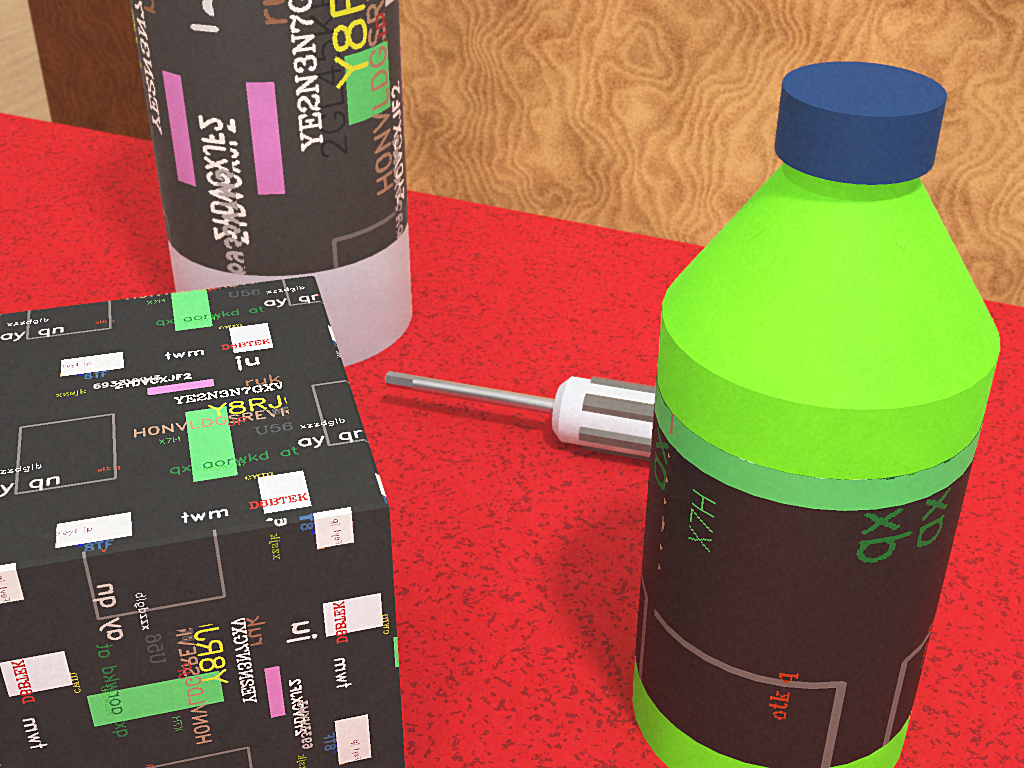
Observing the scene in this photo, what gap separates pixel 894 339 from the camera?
0.237m

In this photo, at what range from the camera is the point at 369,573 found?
0.248 meters

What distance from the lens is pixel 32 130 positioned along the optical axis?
654 millimetres

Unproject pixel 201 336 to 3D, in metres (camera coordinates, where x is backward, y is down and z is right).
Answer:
(-0.292, -0.011, -0.071)

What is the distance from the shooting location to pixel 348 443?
256 mm

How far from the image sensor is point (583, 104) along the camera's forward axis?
2.448 ft

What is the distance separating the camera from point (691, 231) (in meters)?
0.759

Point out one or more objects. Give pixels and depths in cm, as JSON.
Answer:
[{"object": "screwdriver", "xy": [573, 409], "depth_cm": 40.8}]

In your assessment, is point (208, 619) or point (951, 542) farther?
point (951, 542)

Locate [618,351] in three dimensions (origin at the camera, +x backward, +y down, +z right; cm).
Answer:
(-47.2, -1.2, 3.9)

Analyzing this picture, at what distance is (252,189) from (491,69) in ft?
1.211

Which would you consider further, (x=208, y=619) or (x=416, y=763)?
(x=416, y=763)

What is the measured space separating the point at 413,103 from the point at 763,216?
1.882ft

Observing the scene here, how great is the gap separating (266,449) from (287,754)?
0.066 meters

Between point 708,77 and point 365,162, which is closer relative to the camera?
point 365,162

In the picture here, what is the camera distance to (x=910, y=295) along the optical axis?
0.238 meters

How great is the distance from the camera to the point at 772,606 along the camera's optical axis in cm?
26.5

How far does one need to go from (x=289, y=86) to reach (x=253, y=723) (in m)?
0.216
